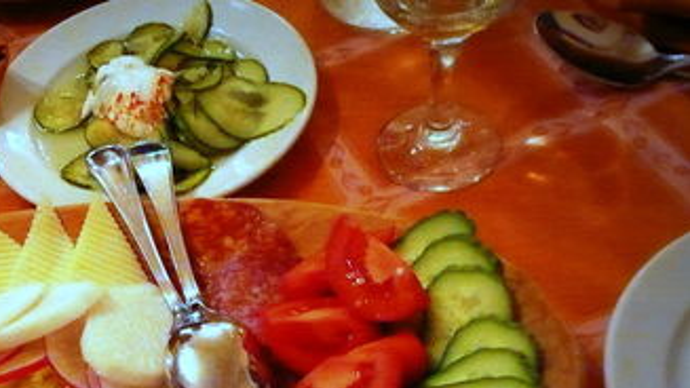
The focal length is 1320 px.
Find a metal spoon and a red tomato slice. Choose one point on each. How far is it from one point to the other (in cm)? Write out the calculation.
Metal spoon: pixel (197, 330), depth ≈ 70.7 cm
Red tomato slice: pixel (311, 332), depth ≈ 69.1 cm
Offset in the image plane ≈ 5.9 cm
Depth offset = 70.7 − 69.1 = 1.6 cm
Total distance = √(offset in the image plane² + depth offset²) = √(5.9² + 1.6²) = 6.1 cm
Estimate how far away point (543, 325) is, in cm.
67.2
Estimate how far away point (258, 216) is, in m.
0.777
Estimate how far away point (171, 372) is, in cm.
69.6
